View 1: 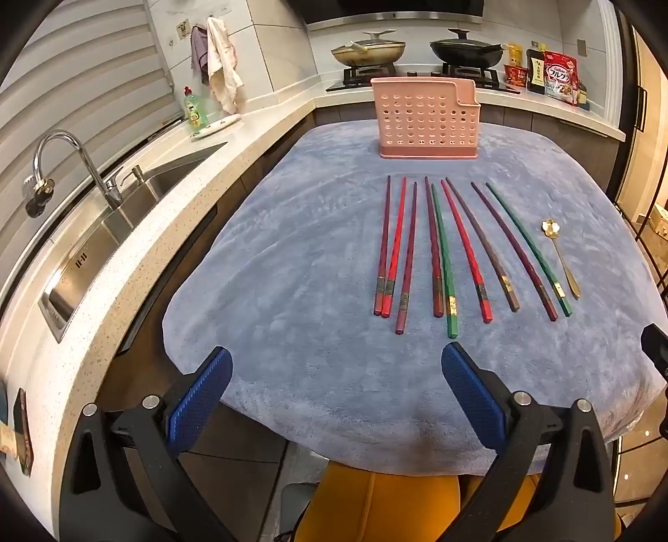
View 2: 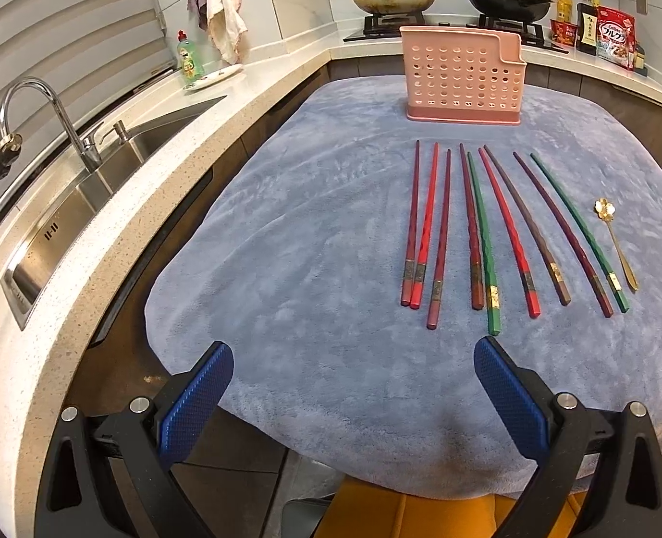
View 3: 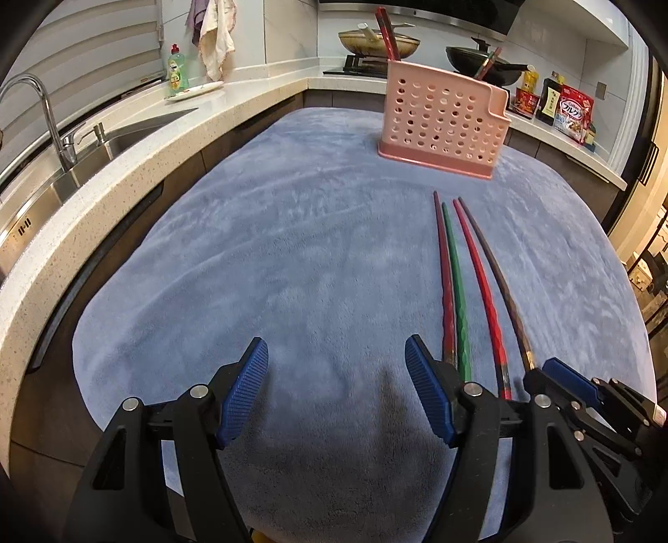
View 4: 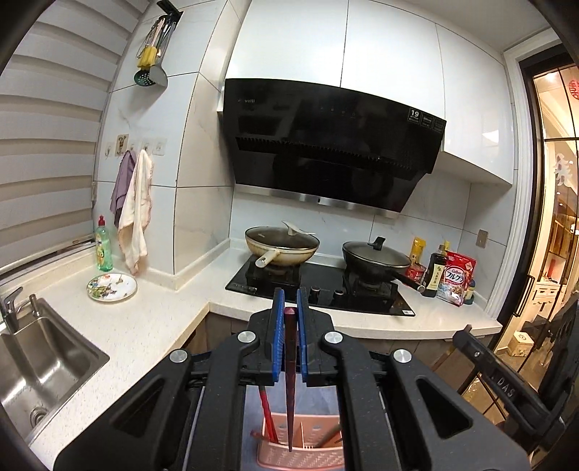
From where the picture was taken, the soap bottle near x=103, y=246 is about 25.5 inches away.
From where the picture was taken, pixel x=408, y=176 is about 35.7 inches away.
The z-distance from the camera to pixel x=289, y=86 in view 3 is 21.1 inches.
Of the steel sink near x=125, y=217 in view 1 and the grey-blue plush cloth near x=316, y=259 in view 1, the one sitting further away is the steel sink.
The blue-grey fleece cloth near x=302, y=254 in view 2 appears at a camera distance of 10.5 inches.
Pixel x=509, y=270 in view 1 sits 9.0 inches from the camera.
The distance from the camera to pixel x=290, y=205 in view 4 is 47.1 inches.
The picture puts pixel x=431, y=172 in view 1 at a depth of 14.6 inches.
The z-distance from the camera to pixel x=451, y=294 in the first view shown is 8.6 inches.
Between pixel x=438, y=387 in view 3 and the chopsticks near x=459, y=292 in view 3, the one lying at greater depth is the chopsticks near x=459, y=292 in view 3.
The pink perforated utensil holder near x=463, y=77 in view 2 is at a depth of 12.5 inches.
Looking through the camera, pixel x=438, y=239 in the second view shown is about 9.7 inches away.
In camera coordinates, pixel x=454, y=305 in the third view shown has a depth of 7.2 inches.
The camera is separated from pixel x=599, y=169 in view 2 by 10.2 inches.
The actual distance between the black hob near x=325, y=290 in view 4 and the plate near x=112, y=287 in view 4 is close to 32.9 inches.
